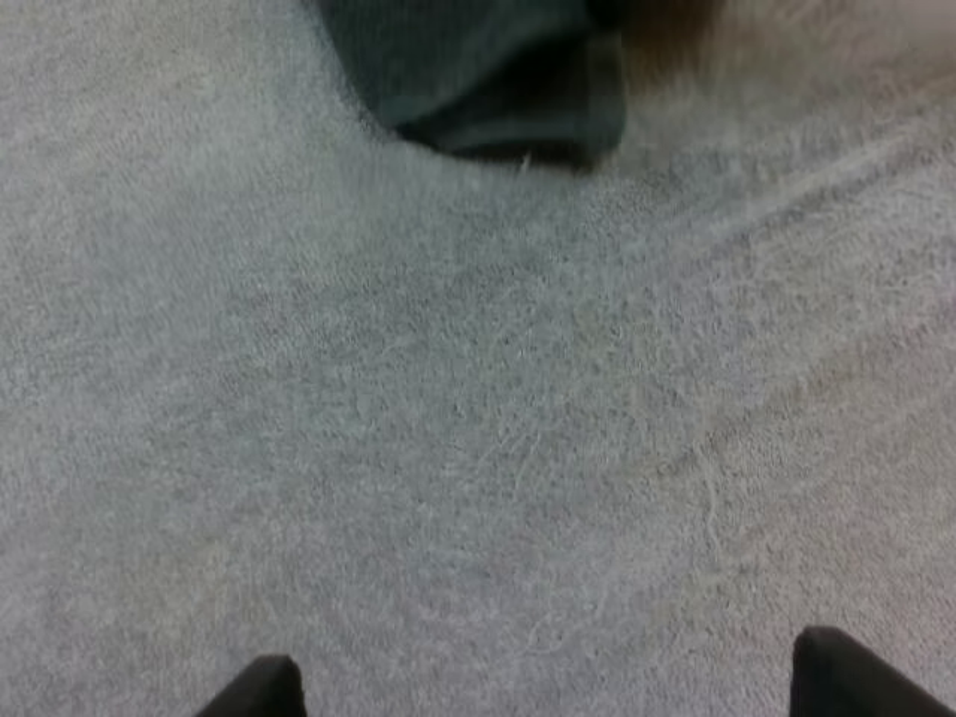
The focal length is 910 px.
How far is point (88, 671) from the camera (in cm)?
30.5
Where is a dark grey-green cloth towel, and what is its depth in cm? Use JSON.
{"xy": [466, 75], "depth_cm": 40.0}
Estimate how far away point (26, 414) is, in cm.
33.3
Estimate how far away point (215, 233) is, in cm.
36.9
